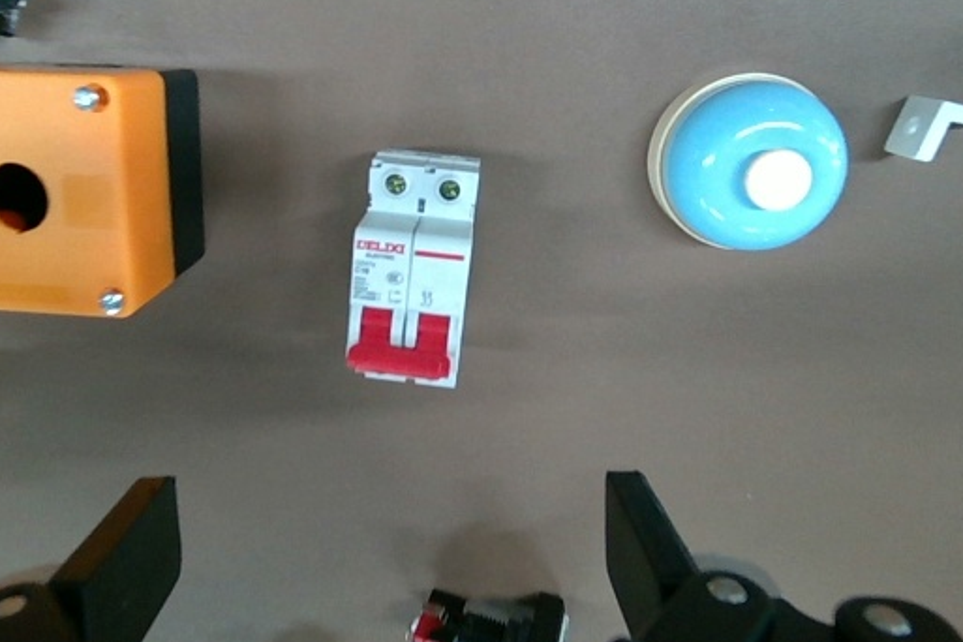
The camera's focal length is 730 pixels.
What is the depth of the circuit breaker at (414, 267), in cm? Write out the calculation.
Actual size ≈ 3.5 cm
Opposite edges: (353, 261), (467, 273)
Size in the image = sqrt((467 - 353)^2 + (273 - 261)^2) = 115 px
Distance = focal length * actual size / size in the image = 730 * 3.5 / 115 = 22.2 cm
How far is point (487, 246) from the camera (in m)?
0.284
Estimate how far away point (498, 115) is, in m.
0.271
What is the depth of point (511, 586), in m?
0.323
